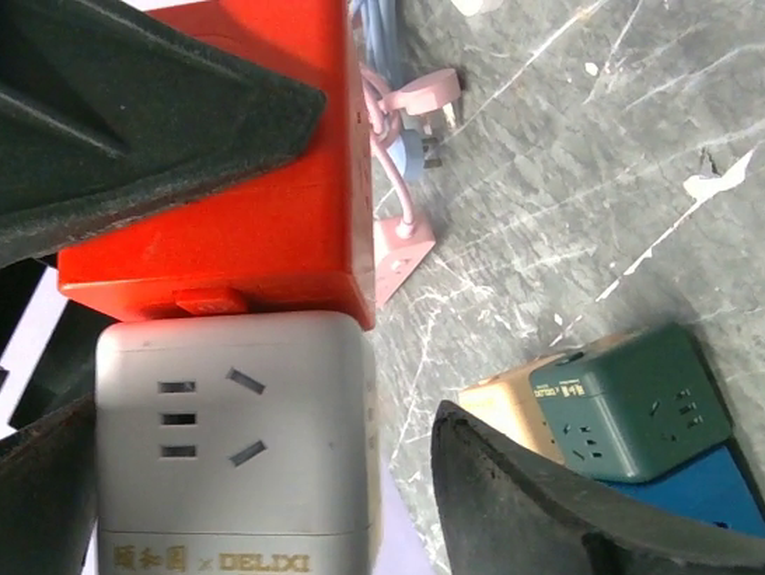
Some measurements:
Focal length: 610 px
To crop this photo so the white power strip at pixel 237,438 is cut out but the pink socket block at pixel 402,253 stays in, which side should be trimmed: right or left?
Answer: Left
To shift a zoomed-in viewing window from the pink socket block at pixel 402,253 over to the white power strip, would the window move right or left?
Answer: Left
If you ran a tape measure from the lens to each object, which of the white power strip or the pink socket block at pixel 402,253 would give the larger reading?
Answer: The pink socket block
After exchanging the positions of the white power strip and the pink socket block at pixel 402,253, would the camera see the pink socket block at pixel 402,253 as the more distant of the two?
Answer: No
